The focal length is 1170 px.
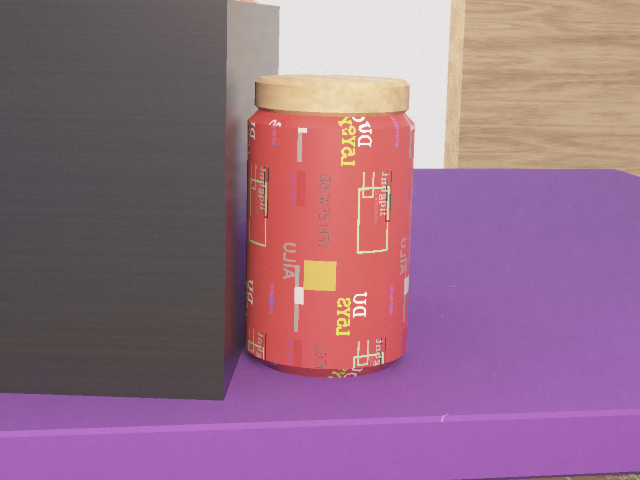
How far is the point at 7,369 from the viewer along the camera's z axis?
507 millimetres

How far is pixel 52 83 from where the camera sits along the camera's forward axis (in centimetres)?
48.3

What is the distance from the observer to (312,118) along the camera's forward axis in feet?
1.701

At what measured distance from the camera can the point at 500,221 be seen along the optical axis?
0.975 metres

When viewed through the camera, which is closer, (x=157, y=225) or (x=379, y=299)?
(x=157, y=225)

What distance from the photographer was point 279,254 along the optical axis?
53.2 cm

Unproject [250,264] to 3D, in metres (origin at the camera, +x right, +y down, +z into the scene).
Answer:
(-0.033, 0.012, 0.551)

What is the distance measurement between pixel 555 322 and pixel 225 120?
0.257 metres

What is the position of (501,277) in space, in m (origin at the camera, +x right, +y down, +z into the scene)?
(0.118, 0.024, 0.762)

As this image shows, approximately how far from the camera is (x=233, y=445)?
0.478 metres

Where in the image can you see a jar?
[328,223]

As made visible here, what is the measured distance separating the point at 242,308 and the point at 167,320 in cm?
8.2

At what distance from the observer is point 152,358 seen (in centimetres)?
50.4

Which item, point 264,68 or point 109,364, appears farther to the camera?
point 264,68

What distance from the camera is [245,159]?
1.870 feet

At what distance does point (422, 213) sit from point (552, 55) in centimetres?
140.5

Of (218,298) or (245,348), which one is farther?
(245,348)

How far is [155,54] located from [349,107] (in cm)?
9.0
